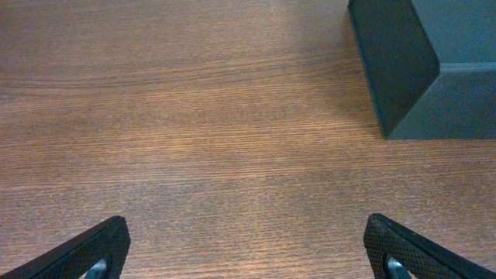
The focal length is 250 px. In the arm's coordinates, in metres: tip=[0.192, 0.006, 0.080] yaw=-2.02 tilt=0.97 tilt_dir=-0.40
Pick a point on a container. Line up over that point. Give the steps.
Container: pixel (422, 66)
Where the gripper would land: (255, 253)
Offset right in the picture ≈ 0.109 m
Offset up in the picture ≈ 0.101 m
Picture right, in the arm's axes = (cos(yaw), sin(yaw)) = (cos(-2.02), sin(-2.02)) = (-0.434, -0.901)
Picture up, in the arm's axes = (-sin(yaw), cos(yaw)) = (0.901, -0.434)
Move = offset right × picture right + offset up × picture up = 0.109 × (-0.434, -0.901) + 0.101 × (0.901, -0.434) = (0.044, -0.142) m
Goal = tip + move = (0.192, 0.006) + (0.044, -0.142) = (0.236, -0.136) m
Length of the move = √(0.044² + (-0.142)²) = 0.149 m
Lined up before moving (within 0.02 m)? 0.149 ≥ 0.02, so no
